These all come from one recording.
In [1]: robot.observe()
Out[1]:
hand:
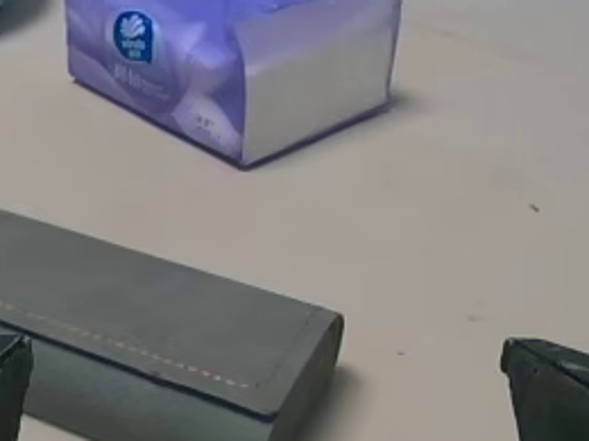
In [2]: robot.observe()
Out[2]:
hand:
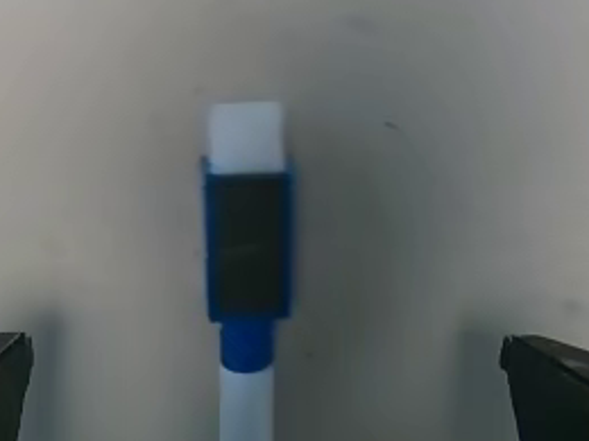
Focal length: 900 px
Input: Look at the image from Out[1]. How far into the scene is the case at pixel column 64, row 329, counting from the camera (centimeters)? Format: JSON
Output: {"estimate_cm": 22.3}
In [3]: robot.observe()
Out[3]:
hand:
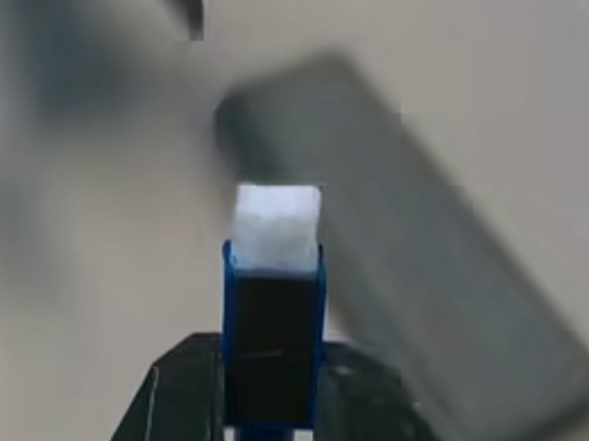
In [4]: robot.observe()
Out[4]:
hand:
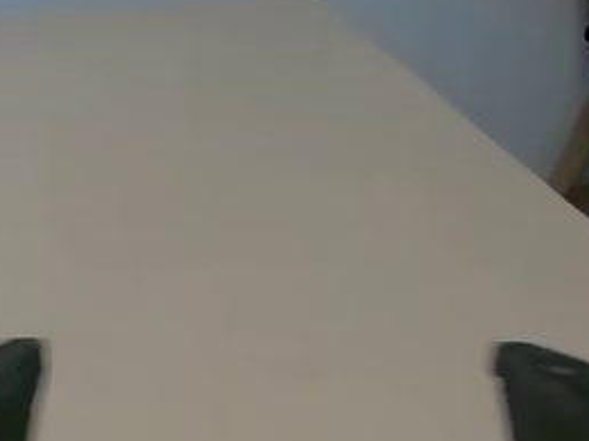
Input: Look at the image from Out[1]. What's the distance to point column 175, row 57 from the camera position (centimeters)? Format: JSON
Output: {"estimate_cm": 35.3}
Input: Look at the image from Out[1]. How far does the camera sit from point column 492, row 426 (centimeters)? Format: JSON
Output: {"estimate_cm": 24.8}
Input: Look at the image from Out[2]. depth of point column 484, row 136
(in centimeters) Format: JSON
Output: {"estimate_cm": 13.9}
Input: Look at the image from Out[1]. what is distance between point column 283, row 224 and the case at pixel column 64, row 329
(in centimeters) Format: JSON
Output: {"estimate_cm": 12.1}
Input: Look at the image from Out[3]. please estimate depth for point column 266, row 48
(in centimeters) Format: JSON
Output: {"estimate_cm": 36.9}
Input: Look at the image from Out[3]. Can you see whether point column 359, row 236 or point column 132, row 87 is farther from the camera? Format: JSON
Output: {"estimate": "point column 132, row 87"}
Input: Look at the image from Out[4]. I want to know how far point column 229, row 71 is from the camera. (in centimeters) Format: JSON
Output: {"estimate_cm": 80.9}
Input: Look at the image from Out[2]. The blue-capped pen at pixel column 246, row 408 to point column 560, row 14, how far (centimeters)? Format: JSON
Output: {"estimate_cm": 7.8}
